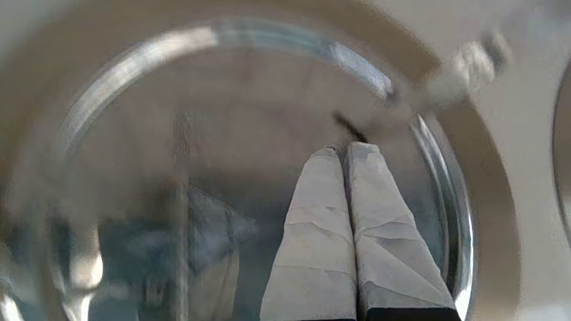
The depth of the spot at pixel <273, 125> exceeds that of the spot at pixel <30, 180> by 5 cm.
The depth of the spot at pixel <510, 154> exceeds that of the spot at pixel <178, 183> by 6 cm.
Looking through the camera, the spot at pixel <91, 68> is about 25 cm away.
